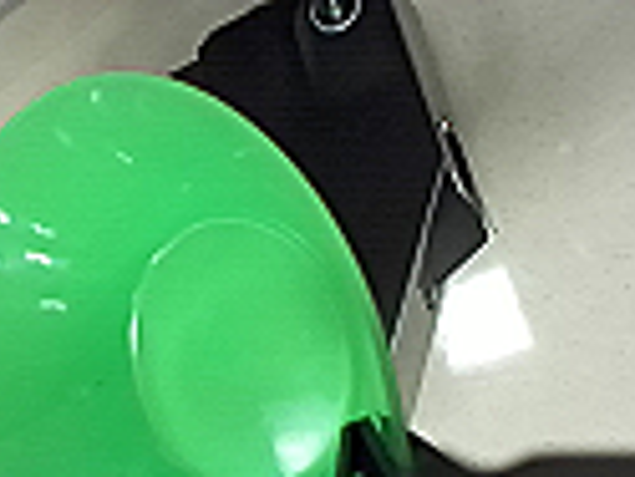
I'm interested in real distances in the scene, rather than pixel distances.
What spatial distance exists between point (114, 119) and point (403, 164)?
1.004 feet

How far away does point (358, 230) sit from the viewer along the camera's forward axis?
1.412ft

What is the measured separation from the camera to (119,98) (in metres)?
0.155

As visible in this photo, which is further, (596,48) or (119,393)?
(596,48)

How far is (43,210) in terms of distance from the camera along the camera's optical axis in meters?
0.175

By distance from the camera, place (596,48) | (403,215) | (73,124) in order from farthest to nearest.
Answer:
(596,48), (403,215), (73,124)

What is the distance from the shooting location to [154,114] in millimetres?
152

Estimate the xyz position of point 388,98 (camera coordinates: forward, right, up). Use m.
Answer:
(0.440, 0.068, 0.134)

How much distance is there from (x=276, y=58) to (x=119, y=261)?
1.195 ft

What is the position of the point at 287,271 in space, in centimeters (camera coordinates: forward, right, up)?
(16.3, -1.1, -1.2)

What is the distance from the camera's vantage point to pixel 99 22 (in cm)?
94.7

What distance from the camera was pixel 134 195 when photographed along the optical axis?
0.570 ft

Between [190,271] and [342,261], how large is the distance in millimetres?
83

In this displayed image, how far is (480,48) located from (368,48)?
333 millimetres

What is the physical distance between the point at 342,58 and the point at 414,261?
21.6cm

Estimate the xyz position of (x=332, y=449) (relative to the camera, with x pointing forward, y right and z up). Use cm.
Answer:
(15.6, 0.5, -7.2)

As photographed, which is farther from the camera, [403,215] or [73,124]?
[403,215]

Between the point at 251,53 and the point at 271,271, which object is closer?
the point at 271,271

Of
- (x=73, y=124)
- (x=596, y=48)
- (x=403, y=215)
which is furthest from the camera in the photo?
(x=596, y=48)

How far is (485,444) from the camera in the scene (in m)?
0.697

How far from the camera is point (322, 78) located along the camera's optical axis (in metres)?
0.466

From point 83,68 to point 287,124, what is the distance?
0.721 meters

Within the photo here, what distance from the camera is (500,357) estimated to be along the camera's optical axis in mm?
694
